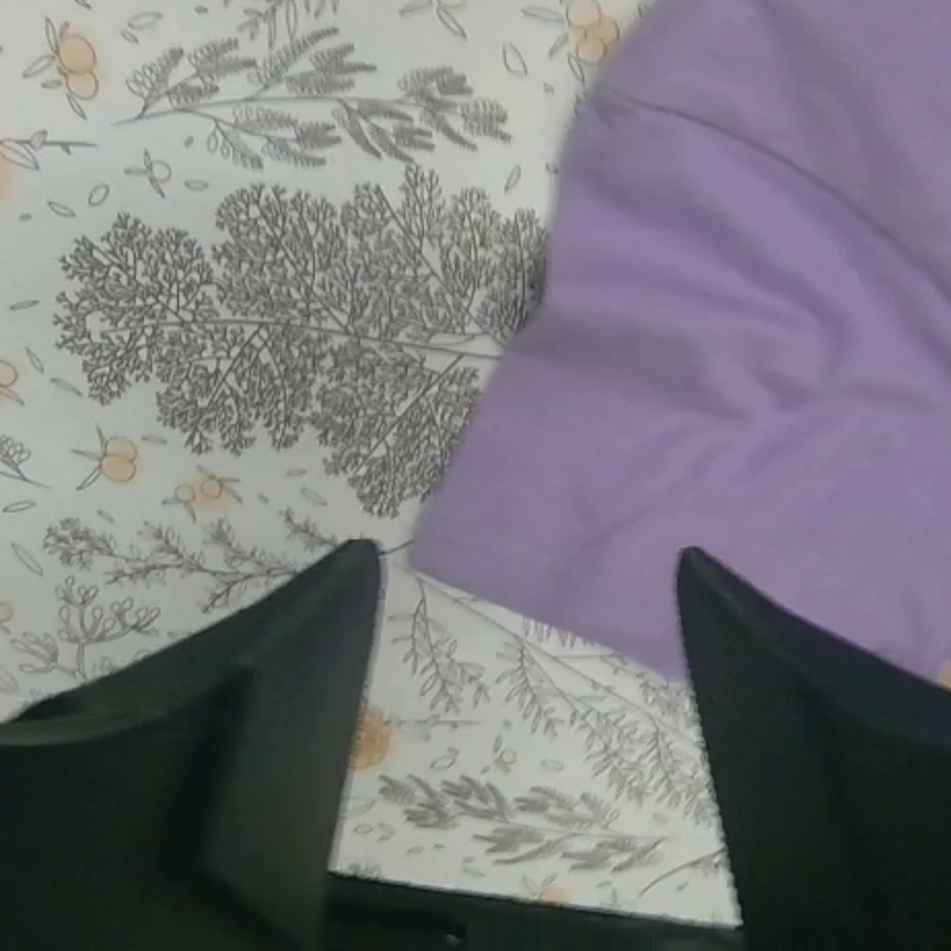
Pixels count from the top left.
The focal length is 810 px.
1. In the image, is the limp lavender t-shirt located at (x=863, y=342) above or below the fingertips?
above
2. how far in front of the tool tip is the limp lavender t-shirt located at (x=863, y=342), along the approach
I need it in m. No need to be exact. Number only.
0.11
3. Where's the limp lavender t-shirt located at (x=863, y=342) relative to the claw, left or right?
right
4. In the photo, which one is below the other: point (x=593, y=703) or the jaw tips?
point (x=593, y=703)
